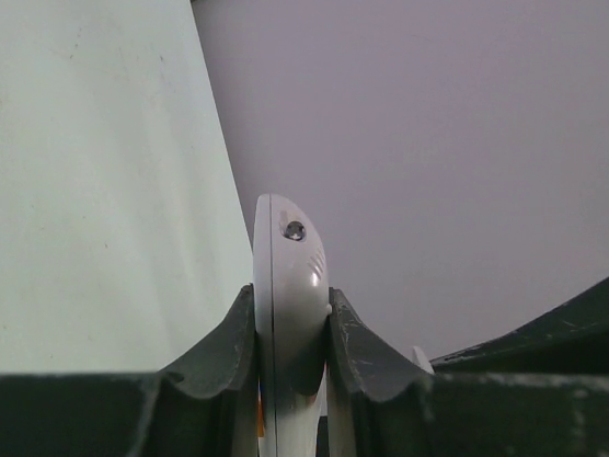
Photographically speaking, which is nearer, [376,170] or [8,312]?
[8,312]

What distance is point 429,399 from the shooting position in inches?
1.46

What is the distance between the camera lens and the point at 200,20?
33.28 inches

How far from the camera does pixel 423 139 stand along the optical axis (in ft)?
2.508

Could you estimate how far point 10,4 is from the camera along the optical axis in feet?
1.139

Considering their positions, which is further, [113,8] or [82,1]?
[113,8]

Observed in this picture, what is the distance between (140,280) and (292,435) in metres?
0.354

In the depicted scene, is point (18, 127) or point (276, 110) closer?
point (18, 127)

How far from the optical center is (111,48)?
479mm

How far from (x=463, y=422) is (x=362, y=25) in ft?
2.782

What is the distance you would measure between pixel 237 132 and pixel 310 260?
30.21 inches

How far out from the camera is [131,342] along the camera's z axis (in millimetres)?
391

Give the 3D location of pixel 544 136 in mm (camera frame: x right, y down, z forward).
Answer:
(405, -155, 721)

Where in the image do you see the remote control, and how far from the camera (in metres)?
[289, 266], 0.101 metres

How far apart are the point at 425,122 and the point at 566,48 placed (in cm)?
25.2

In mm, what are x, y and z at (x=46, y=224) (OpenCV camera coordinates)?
(-199, -3, 327)

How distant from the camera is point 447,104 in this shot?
75.5 cm

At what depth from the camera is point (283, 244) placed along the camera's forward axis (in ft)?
0.345
